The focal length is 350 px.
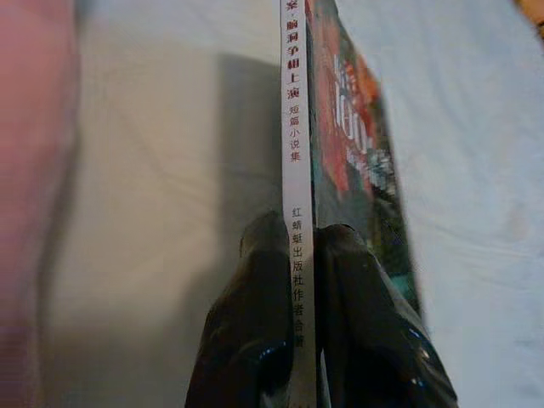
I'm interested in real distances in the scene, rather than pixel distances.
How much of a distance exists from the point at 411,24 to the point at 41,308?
1.379ft

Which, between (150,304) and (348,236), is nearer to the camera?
(348,236)

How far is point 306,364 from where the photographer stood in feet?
0.265

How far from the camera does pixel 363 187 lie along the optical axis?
0.590ft

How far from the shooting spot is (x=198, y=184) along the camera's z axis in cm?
17.6

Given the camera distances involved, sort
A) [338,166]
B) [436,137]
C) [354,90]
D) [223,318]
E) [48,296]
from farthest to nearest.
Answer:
1. [436,137]
2. [354,90]
3. [338,166]
4. [48,296]
5. [223,318]

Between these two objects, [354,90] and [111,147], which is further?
[354,90]

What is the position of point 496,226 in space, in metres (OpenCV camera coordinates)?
(0.179, 0.016, 0.277)

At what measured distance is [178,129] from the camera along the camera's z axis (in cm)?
18.4

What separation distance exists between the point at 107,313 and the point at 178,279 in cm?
3.0

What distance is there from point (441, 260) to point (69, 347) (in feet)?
0.709

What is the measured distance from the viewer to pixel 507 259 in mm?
265

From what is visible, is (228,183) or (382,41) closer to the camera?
(228,183)

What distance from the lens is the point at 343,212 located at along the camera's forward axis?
15.2cm

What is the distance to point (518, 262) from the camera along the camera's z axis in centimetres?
27.1

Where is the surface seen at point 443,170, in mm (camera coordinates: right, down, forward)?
(137, -29, 280)

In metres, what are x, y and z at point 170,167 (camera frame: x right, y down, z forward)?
(-0.052, -0.020, 0.173)

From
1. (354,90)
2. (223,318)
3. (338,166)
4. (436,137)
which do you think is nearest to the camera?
(223,318)

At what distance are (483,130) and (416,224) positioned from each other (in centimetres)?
17.3

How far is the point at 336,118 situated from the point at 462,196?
0.562 ft

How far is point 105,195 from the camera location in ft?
0.502

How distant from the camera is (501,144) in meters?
0.342

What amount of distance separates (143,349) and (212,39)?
18.3cm
